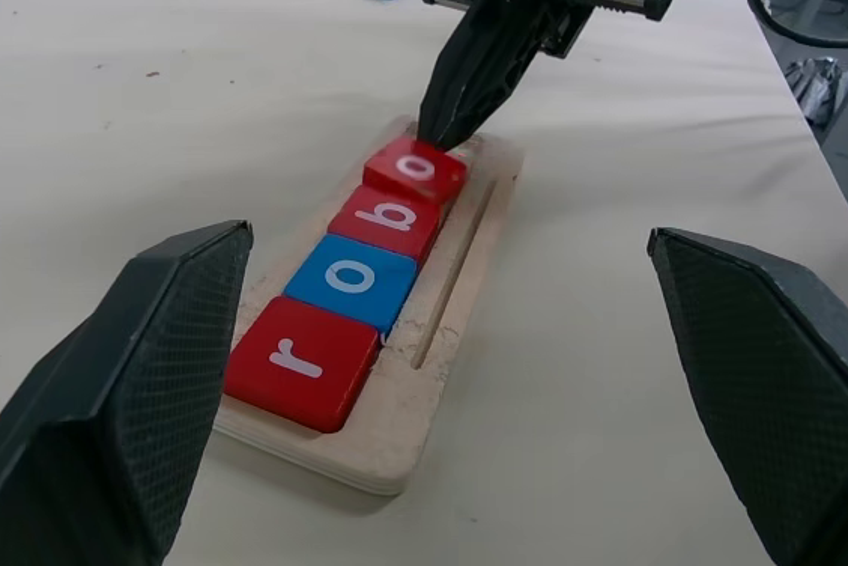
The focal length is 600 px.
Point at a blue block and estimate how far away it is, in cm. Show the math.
Position in the image: (358, 280)
Edges: (306, 259), (404, 299)
Apparent span = √((404 - 306)² + (299 - 259)²) = 106 px
True span ≈ 3.2 cm
Distance = focal length × true span / apparent span = 600 × 3.2 / 106 = 18.1 cm
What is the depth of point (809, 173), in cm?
29.8
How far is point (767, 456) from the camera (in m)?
0.071
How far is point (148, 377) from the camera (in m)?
0.062
